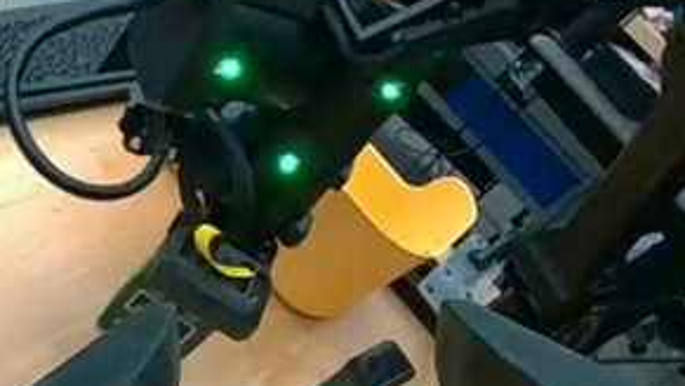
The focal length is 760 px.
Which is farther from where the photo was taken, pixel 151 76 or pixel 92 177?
pixel 92 177

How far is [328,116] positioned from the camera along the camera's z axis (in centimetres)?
34.9

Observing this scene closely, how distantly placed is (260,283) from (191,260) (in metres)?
0.040

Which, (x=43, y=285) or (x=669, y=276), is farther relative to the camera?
(x=669, y=276)

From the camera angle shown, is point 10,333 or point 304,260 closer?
point 10,333

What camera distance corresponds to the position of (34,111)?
1.837ft

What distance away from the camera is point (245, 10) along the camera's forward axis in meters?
0.296

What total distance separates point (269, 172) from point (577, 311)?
426 mm

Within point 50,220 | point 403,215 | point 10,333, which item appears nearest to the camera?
point 10,333

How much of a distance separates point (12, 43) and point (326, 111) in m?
0.857

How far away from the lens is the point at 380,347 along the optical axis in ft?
1.694

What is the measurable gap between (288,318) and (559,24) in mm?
341

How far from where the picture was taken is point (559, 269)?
0.681 meters

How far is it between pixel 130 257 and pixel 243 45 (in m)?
0.284

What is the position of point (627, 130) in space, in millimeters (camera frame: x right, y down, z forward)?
(415, -92, 1208)

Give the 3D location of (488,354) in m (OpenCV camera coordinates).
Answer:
(0.016, 0.018, 0.090)

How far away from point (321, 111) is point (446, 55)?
0.059 m

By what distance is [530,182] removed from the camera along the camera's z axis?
7.883 ft

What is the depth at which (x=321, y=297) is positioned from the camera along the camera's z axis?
610 millimetres

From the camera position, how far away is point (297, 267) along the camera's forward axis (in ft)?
1.955

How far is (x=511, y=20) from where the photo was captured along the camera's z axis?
33.2 centimetres

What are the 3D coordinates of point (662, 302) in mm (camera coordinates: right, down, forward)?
(448, 157, 1159)

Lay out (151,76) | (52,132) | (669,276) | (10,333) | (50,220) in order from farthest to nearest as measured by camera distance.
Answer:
(669,276) > (52,132) > (50,220) > (10,333) > (151,76)
